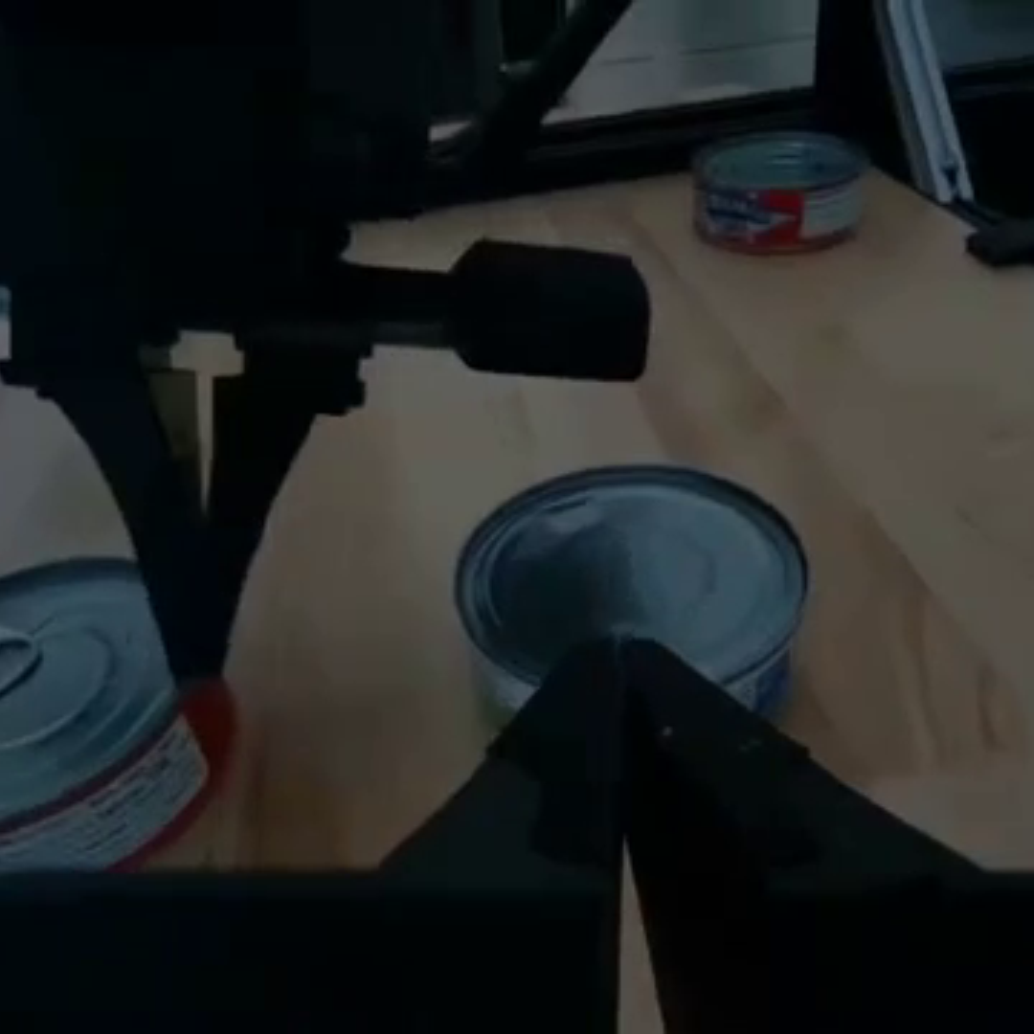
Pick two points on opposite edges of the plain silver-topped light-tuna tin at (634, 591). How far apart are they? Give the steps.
Real span ≈ 8.4 cm
Opposite edges: (455, 591), (808, 591)
Span in pixels = 808 - 455 = 353 px
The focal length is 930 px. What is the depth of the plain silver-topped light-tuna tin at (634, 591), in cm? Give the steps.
Distance = focal length × real span / span in pixels = 930 × 8.4 / 353 = 22.1 cm
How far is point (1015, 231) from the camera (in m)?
0.43
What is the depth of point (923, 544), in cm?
27.8
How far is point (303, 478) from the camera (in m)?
0.34
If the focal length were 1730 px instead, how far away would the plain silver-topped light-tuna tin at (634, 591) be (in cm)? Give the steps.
Distance = focal length × real span / span in pixels = 1730 × 8.4 / 353 = 41.2 cm
